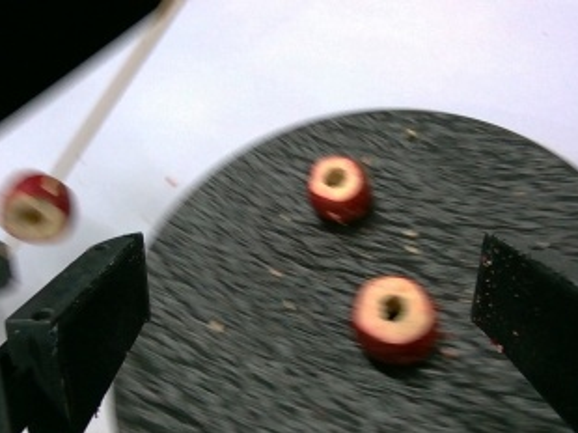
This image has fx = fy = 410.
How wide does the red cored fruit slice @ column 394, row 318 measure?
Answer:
2.9 cm
